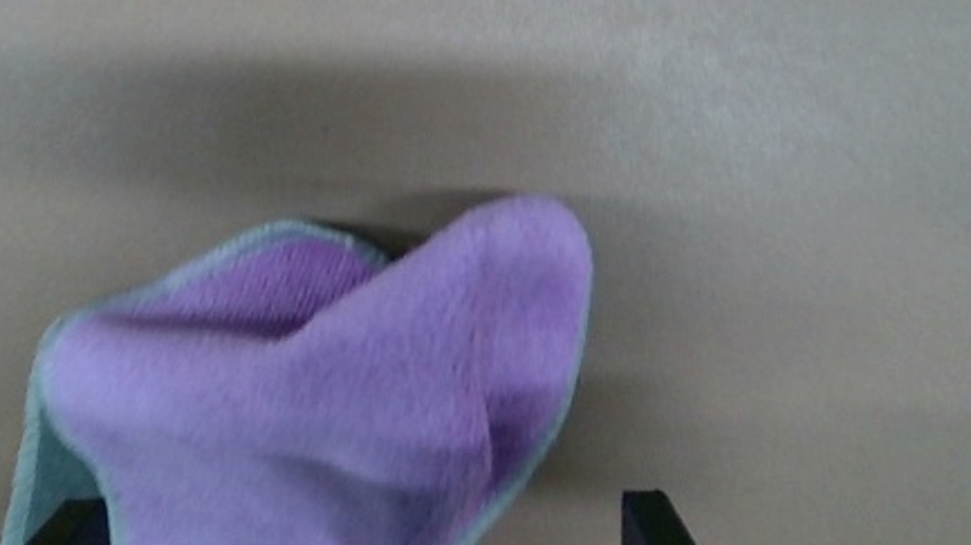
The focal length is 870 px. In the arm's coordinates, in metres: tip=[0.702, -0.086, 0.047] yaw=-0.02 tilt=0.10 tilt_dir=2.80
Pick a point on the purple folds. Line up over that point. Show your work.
Purple folds: at (312, 478)
Where the gripper would land: (383, 466)
Gap right in the picture ≈ -0.018 m
Gap up in the picture ≈ -0.006 m
Picture right, in the arm's axes = (cos(yaw), sin(yaw)) = (cos(-0.02), sin(-0.02)) = (1.000, -0.020)
Picture up, in the arm's axes = (-sin(yaw), cos(yaw)) = (0.020, 1.000)
Move = gap right × picture right + gap up × picture up = -0.018 × (1.000, -0.020) + (-0.006) × (0.020, 1.000) = (-0.018, -0.006) m
Goal = tip + move = (0.702, -0.086) + (-0.018, -0.006) = (0.684, -0.092) m
Distance to move = √((-0.018)² + (-0.006)²) = 0.019 m
Lined up already (within 0.02 m)? 0.019 < 0.02, so yes
